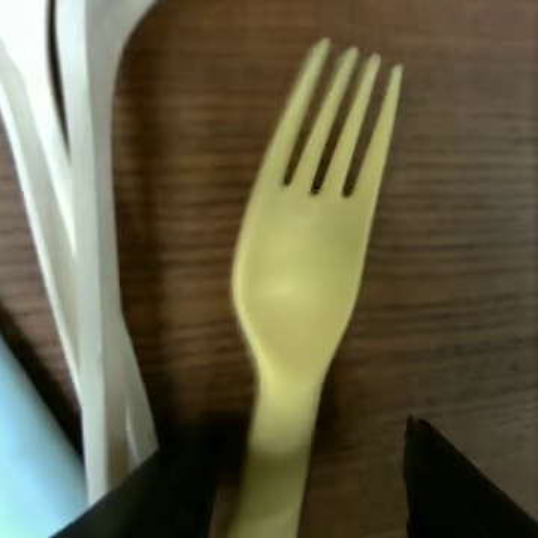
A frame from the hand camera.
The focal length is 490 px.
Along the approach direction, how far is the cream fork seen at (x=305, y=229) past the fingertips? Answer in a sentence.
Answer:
The forward offset of the cream fork seen at (x=305, y=229) from the gripper's fingertips along the gripper's axis is 1.5 cm.
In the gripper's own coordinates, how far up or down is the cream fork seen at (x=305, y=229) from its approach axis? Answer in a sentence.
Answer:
In the gripper frame, the vertical correction needed to align with the cream fork seen at (x=305, y=229) is 3.9 cm up.
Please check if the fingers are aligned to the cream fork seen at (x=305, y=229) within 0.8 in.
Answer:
No.
